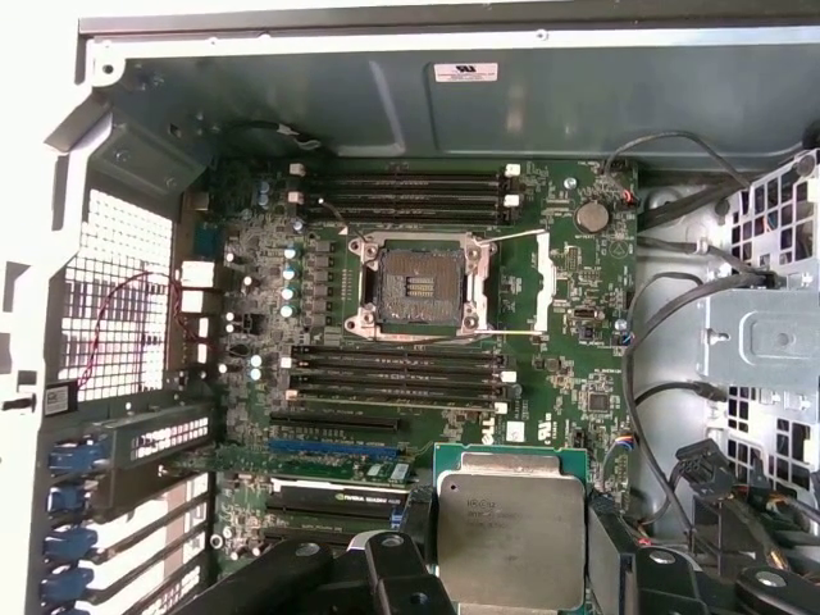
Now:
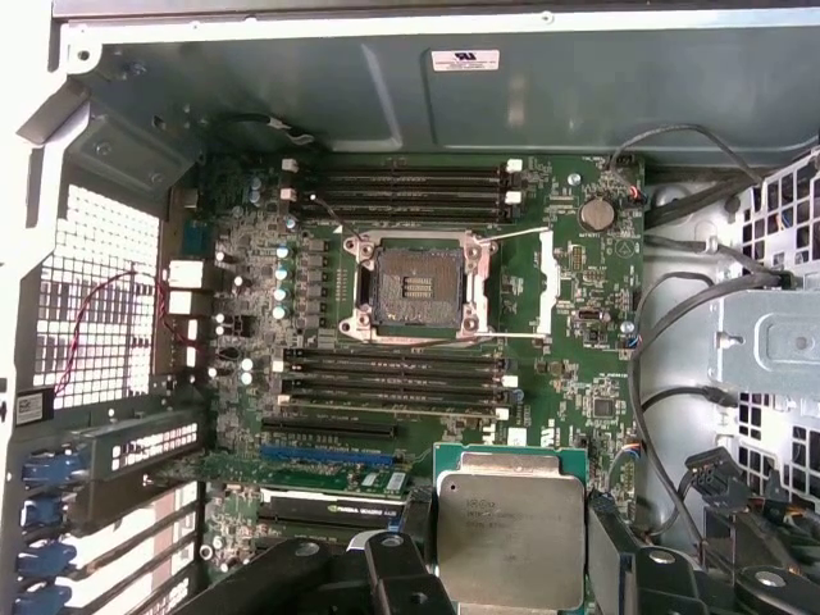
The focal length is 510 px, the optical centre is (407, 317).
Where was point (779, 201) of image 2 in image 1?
[765, 204]
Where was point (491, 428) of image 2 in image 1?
[490, 422]
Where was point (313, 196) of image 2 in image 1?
[320, 199]
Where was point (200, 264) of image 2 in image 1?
[211, 265]
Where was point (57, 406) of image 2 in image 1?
[80, 399]
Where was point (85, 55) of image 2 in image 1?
[109, 69]
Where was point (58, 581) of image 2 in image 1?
[81, 564]
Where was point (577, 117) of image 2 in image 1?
[573, 124]
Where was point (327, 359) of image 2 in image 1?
[333, 355]
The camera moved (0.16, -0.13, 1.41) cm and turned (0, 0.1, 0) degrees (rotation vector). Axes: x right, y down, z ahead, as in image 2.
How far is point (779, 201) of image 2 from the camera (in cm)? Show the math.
Same point in image 1: (765, 204)
Lens distortion: small
Corrected for the turn = (765, 204) rotated by (0, -0.1, 0) degrees = (764, 204)
Shift in x = 764 - 779 = -15 px
Pixels from centre = 764 - 407 = 357 px
Depth = (focal length * move right - pixels from centre * move ahead) / shift = (510 * 0.16 - 357 * 1.41) / (-15) = (81.6 - 503.37) / (-15) = -421.77 / (-15) = 28.1 cm
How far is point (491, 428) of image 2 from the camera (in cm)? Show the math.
Same point in image 1: (490, 422)
Lens distortion: small
Corrected for the turn = (490, 422) rotated by (0, -0.1, 0) degrees = (489, 422)
Shift in y = 422 - 428 = -6 px, too small to triangulate
Depth by eye: about 33.0 cm
